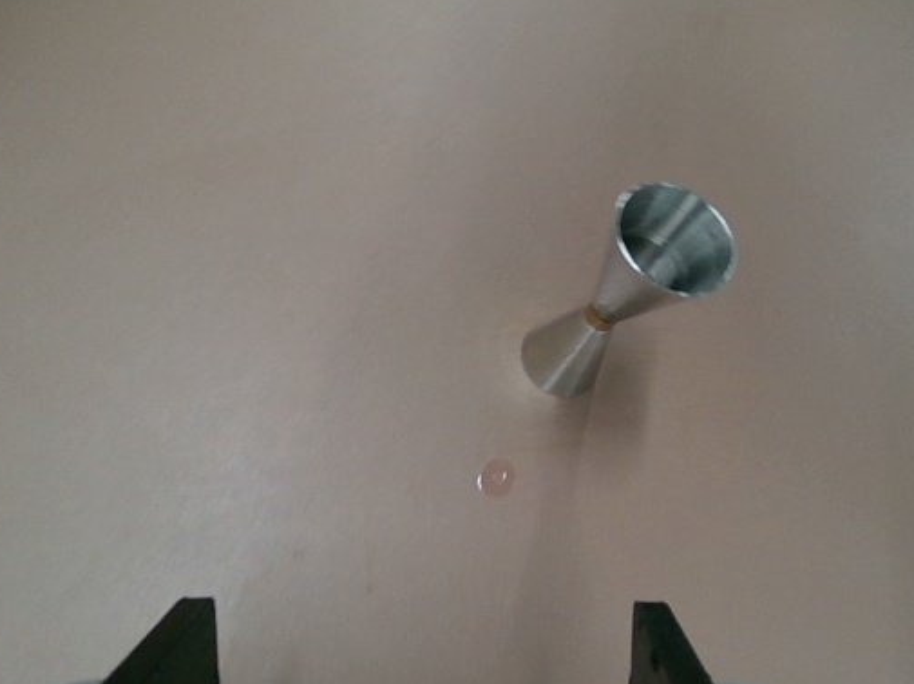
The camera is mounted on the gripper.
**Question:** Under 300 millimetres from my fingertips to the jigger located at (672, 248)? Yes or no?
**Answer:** yes

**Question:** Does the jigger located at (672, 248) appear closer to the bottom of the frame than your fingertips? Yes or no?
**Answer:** no

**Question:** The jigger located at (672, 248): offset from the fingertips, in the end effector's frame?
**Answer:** 90 millimetres right / 91 millimetres up / 123 millimetres forward

